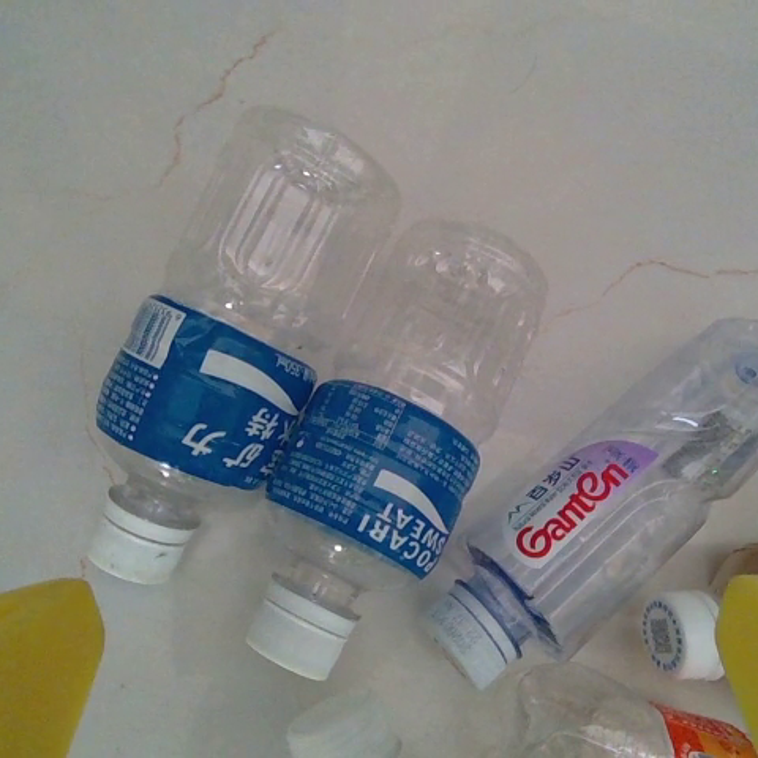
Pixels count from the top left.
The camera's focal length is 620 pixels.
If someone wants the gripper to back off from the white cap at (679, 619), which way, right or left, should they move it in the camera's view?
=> left
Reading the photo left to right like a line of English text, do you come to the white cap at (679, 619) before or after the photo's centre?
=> after
